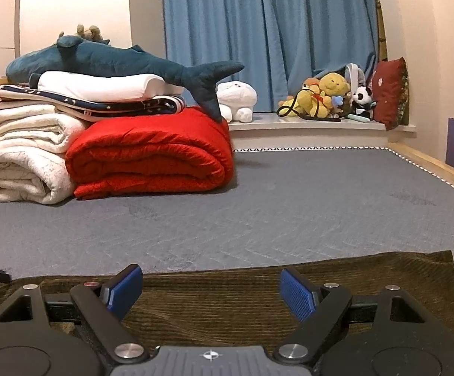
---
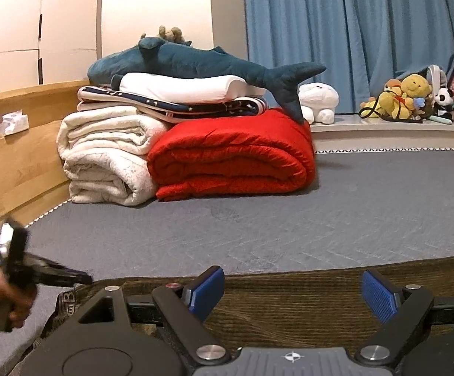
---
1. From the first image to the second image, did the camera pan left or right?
left
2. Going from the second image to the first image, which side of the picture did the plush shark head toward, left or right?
left
